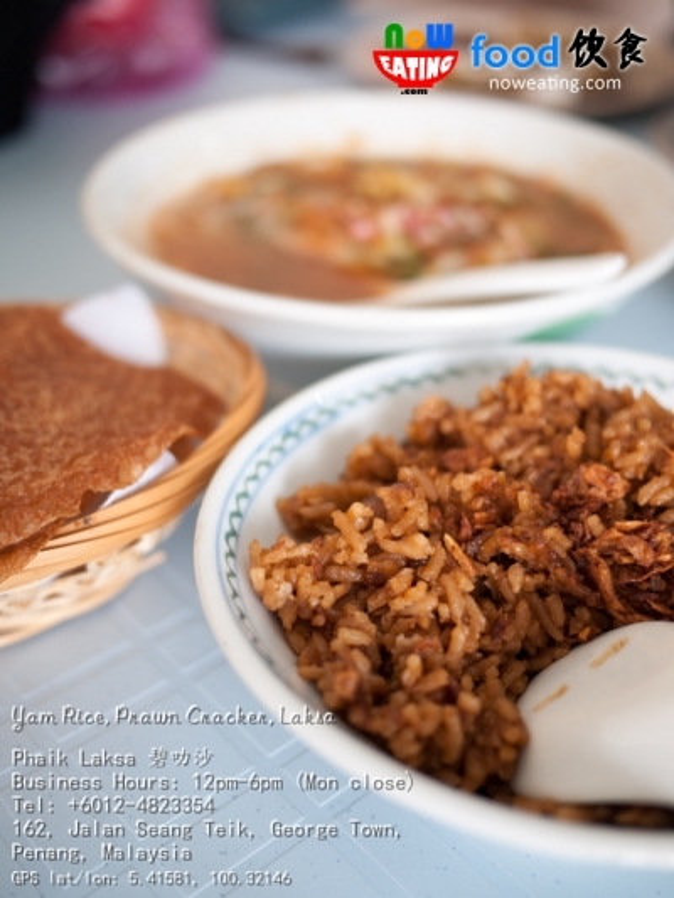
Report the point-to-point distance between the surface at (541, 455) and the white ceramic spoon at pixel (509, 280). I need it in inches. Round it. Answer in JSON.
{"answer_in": 4}
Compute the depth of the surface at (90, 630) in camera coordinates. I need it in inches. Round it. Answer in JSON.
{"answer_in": 15}
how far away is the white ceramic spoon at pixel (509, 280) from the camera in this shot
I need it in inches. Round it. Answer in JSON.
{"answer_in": 17}
